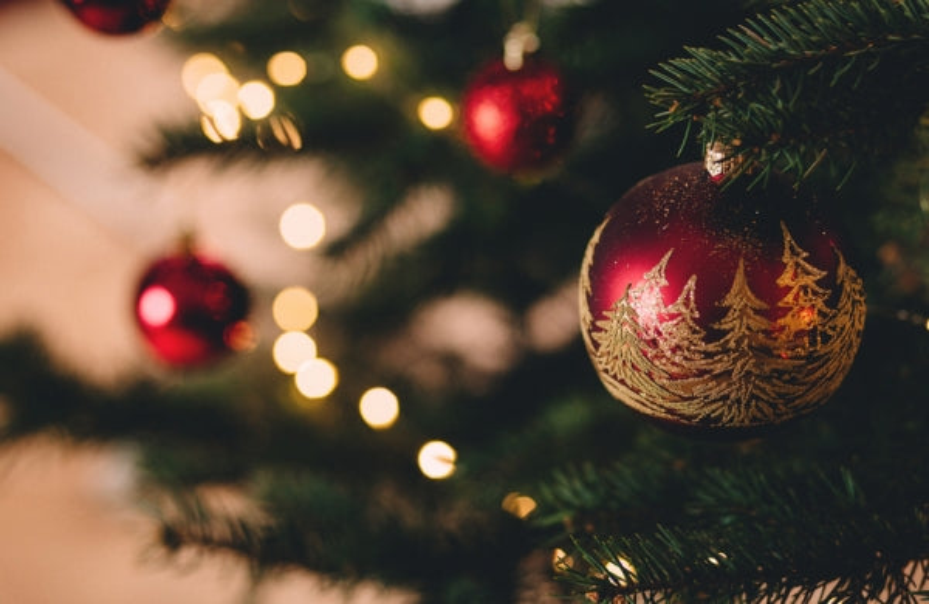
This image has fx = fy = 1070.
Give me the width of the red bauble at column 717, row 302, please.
~3.1 inches
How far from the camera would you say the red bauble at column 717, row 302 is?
~11.5 inches
